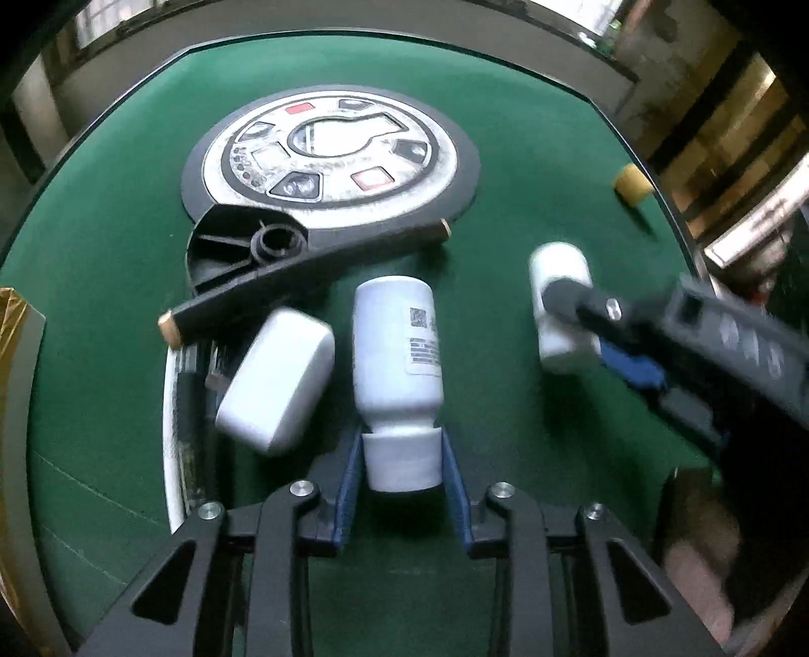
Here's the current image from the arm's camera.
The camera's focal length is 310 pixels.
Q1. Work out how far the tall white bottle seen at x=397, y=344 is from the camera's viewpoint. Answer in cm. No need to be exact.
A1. I'd say 11 cm.

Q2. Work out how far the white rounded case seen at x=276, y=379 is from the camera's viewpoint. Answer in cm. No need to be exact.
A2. I'd say 9 cm.

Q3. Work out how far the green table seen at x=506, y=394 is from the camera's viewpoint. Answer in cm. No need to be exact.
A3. I'd say 15 cm.

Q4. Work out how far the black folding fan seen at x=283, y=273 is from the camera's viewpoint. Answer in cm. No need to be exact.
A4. I'd say 10 cm.

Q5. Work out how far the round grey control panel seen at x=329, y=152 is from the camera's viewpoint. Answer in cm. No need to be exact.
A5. I'd say 18 cm.

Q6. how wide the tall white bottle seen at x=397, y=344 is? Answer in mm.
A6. I'd put it at 31 mm.

